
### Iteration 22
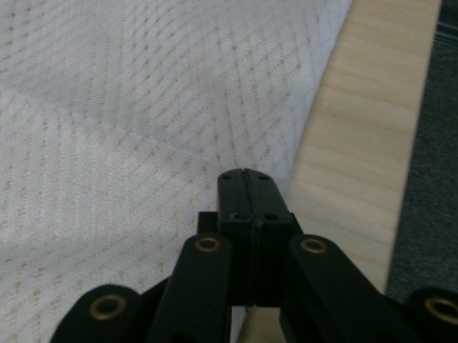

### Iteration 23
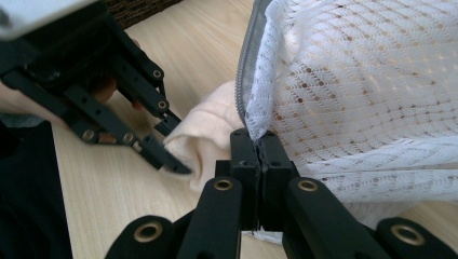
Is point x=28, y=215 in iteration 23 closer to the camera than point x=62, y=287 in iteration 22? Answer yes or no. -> No.
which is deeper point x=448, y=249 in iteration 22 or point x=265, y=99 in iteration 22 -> Point x=448, y=249 in iteration 22.

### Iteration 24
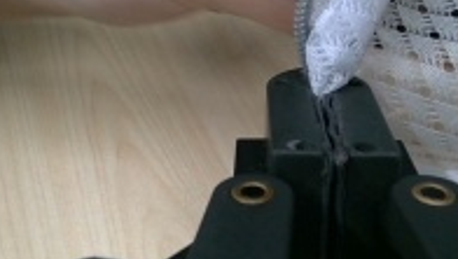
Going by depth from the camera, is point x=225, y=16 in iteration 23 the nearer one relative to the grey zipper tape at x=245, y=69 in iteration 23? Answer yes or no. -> No.
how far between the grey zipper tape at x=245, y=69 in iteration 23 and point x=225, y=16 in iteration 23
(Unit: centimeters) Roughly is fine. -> About 22 centimeters.
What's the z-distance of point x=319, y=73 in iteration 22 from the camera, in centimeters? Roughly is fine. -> About 16 centimeters.
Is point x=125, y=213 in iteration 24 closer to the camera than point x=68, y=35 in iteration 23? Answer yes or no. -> No.
